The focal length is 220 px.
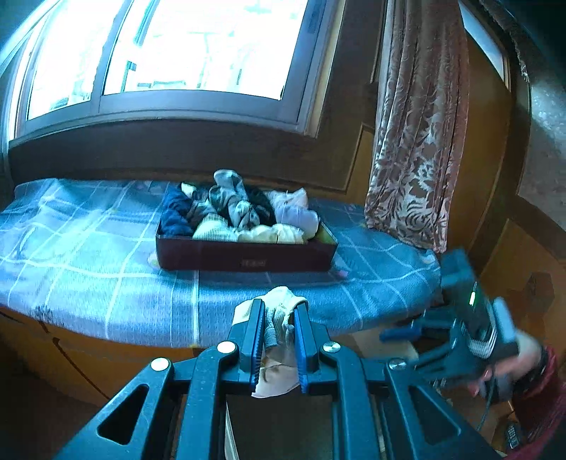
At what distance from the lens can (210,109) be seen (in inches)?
21.61

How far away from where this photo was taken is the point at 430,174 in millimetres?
458

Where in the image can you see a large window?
(159, 53)

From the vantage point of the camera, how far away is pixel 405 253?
0.473 meters

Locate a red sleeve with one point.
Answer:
[541, 406]

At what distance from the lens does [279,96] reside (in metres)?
0.578

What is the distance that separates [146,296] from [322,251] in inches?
10.26

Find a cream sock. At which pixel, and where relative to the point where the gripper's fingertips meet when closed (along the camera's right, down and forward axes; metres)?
(279,318), offset (0.000, 0.003, -0.021)

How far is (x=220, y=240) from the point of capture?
283mm

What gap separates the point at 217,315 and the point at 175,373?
177mm

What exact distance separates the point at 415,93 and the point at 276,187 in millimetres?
516

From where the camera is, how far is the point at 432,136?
0.425m

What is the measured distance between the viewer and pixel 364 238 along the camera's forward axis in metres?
0.517

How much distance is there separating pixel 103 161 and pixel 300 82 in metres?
0.662

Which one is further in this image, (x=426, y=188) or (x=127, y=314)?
(x=426, y=188)

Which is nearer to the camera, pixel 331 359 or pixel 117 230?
pixel 331 359

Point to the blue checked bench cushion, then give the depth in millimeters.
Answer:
(105, 268), 238 millimeters

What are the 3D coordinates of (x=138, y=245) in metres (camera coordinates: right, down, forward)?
(-0.231, -0.002, 0.306)

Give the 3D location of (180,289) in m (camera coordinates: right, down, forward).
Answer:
(-0.122, 0.053, 0.247)

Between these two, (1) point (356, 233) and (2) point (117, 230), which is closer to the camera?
(2) point (117, 230)

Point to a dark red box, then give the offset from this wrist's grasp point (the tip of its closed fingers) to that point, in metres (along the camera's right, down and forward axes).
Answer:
(244,255), offset (-0.048, -0.023, 0.172)

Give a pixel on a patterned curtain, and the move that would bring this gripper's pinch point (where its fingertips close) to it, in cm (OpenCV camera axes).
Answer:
[417,141], offset (38.6, -32.7, 33.3)

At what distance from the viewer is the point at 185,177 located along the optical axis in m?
0.561
